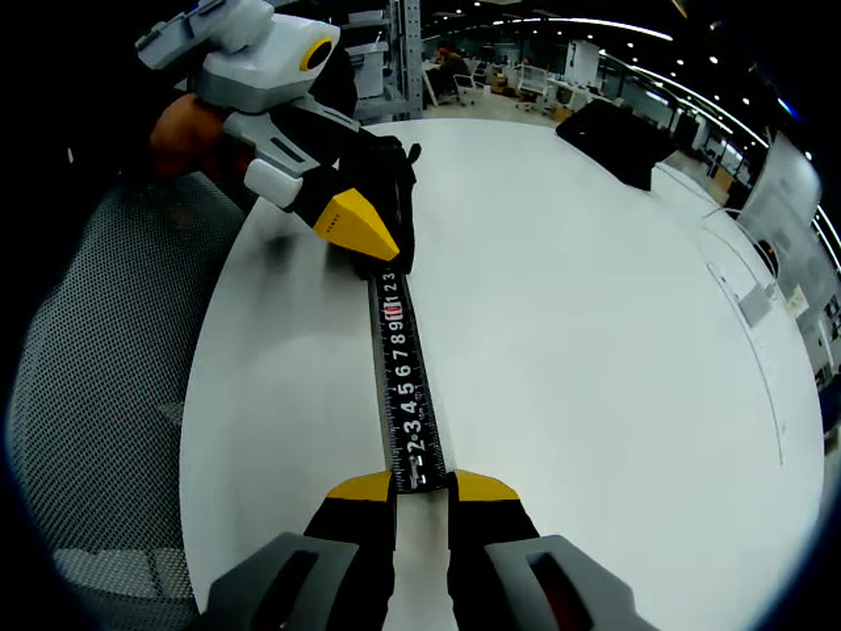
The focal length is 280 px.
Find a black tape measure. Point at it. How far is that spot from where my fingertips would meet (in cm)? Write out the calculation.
Where the fingertips would meet: pixel (431, 460), depth ≈ 12.5 cm
Black tape measure: pixel (408, 410), depth ≈ 12.0 cm
Ahead = object depth - fingertip depth = 12.0 - 12.5 = -0.5 cm
Right of the fingertips ≈ -1.1 cm
Down from the fingertips ≈ -2.7 cm
Distance = sqrt(ahead^2 + right^2 + down^2) = sqrt((-0.5)^2 + (-1.1)^2 + (-2.7)^2) = 3.0 cm
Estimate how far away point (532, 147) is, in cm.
35.2
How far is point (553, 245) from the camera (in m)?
0.21
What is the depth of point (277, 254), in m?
0.22
